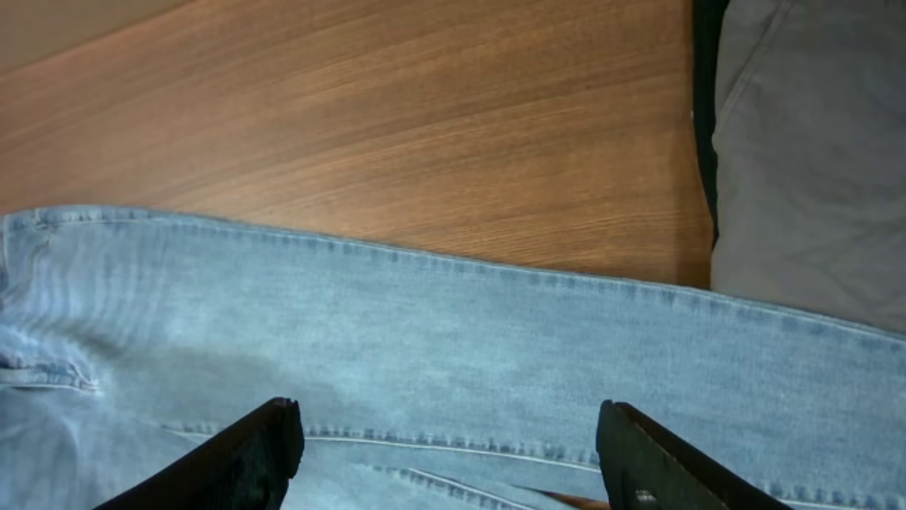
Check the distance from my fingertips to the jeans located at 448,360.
The straight-line distance between the gripper tips and the jeans located at 448,360 is 291 mm.
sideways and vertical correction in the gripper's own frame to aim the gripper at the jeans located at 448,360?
The alignment correction needed for the jeans located at 448,360 in the end effector's frame is 2 mm left and 167 mm down.
